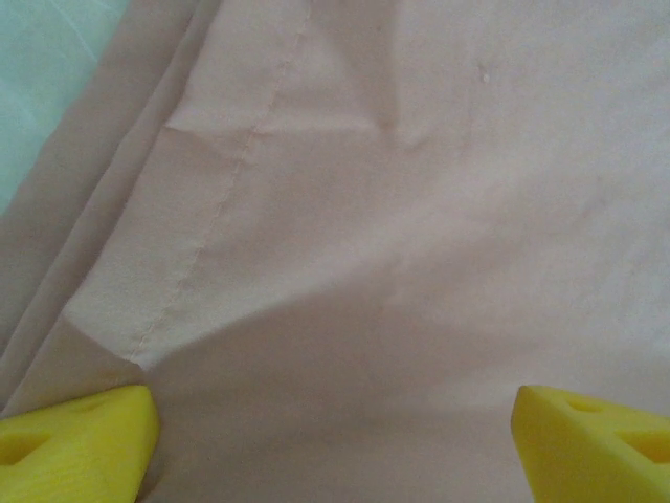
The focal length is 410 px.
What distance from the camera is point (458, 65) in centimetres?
13.9

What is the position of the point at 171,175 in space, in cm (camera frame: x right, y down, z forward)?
(-3.8, -1.8, 9.8)

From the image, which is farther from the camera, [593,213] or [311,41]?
[593,213]

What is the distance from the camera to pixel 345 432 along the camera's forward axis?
117 mm

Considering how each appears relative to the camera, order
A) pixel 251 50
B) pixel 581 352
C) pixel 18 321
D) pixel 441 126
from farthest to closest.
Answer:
pixel 581 352
pixel 441 126
pixel 251 50
pixel 18 321

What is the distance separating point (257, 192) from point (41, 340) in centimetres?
5.8

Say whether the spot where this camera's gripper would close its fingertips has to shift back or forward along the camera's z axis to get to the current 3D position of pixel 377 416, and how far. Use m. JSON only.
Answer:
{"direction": "forward", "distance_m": 0.029}

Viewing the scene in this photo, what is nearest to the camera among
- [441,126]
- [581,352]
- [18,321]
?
[18,321]

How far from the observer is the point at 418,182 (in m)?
0.130

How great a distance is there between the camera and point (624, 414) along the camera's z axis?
0.075 m

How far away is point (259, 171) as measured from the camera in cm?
10.8

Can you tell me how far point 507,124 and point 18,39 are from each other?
0.145 meters

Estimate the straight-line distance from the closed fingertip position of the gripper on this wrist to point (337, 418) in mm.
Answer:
26

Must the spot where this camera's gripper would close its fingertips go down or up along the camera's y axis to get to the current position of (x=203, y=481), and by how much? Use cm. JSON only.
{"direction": "down", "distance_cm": 2.1}

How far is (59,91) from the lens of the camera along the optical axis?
88 millimetres

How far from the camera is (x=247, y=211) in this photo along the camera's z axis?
0.347ft

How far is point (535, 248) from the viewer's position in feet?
0.505

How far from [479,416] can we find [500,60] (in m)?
0.127

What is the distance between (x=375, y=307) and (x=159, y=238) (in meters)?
0.063

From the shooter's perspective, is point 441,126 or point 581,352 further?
point 581,352

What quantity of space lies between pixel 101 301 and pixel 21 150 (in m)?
0.036

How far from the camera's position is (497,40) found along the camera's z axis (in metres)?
0.148

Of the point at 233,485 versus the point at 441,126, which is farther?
the point at 441,126

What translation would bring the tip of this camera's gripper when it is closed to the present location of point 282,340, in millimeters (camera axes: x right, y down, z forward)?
(-13, -12, 16)

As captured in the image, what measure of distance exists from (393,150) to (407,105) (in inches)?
0.64

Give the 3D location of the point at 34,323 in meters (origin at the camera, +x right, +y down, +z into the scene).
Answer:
(-0.062, 0.015, 0.085)

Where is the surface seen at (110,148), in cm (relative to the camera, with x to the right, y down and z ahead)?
(-4.9, -2.4, 9.2)
